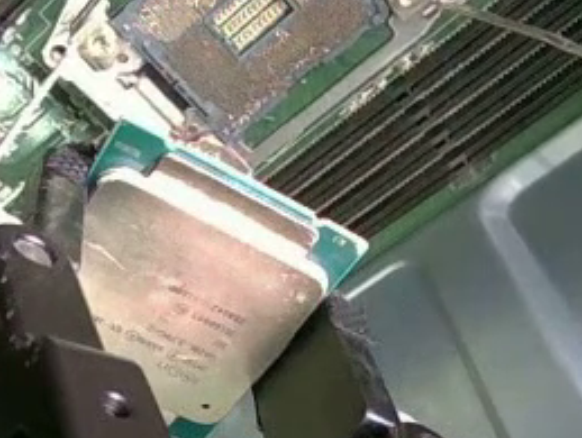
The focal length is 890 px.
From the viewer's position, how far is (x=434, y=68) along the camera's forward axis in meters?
0.269

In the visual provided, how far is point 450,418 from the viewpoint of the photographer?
0.780 ft

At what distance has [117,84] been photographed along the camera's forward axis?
0.253 metres

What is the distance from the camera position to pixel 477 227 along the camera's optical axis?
28.4 centimetres

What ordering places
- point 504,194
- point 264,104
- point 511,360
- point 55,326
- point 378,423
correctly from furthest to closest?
point 504,194
point 264,104
point 511,360
point 378,423
point 55,326

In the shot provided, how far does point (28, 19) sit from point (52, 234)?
14.6 cm

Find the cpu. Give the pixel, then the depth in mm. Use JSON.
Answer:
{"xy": [201, 284], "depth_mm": 147}

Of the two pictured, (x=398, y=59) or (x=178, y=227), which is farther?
(x=398, y=59)

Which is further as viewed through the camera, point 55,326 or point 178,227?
point 178,227

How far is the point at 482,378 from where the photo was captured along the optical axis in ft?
0.791

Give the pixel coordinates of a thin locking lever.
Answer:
[549,41]

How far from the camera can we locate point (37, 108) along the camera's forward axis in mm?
259

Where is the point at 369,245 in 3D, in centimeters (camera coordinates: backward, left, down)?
(-29.9, -2.4, 0.9)

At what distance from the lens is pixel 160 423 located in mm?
88

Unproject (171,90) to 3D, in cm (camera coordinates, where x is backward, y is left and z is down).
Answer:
(-26.0, 3.5, -3.7)

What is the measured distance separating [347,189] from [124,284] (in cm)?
15.1

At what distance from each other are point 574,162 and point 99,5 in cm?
14.6

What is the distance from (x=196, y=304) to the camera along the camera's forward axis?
14.8cm
